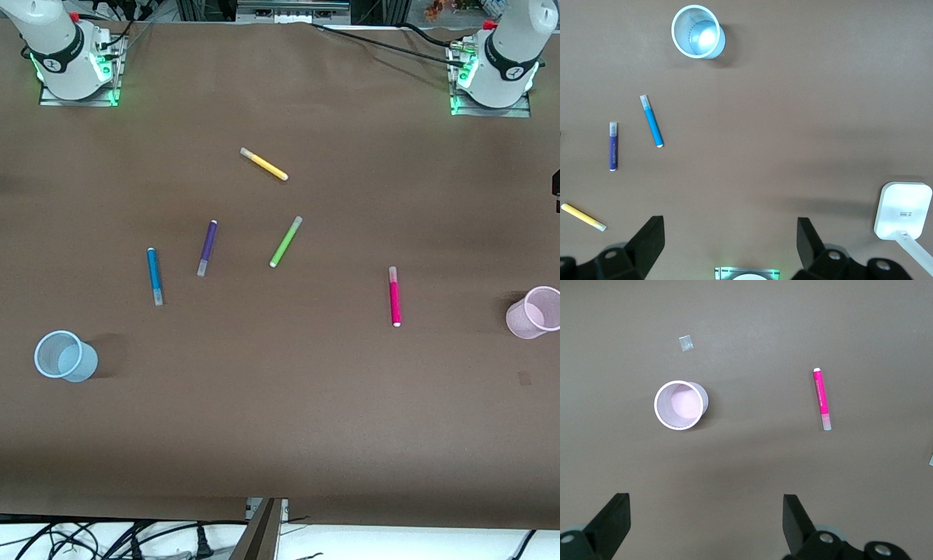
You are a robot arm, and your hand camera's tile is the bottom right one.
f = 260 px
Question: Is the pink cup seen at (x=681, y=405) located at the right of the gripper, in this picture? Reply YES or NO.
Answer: NO

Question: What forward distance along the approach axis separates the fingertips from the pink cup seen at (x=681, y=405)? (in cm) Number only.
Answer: 37.9

